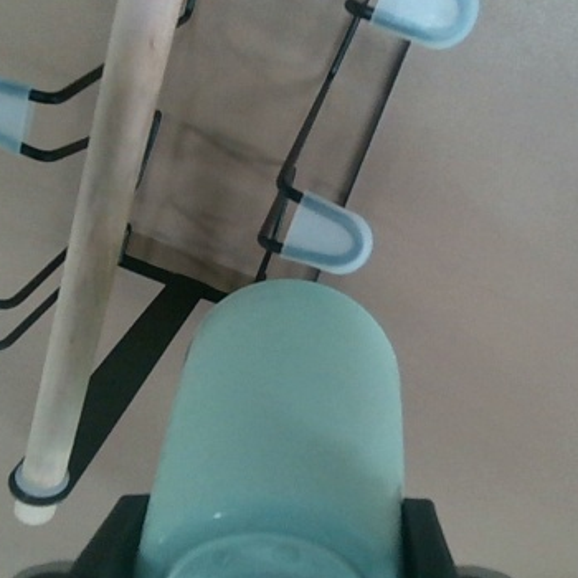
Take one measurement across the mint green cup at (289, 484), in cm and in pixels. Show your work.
Real size ~ 5.7 cm
Opposite edges: (154, 484), (403, 484)
Size in the image = 403 - 154 = 249 px
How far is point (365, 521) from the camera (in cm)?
12.9
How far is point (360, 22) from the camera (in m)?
0.296
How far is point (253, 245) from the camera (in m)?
0.350
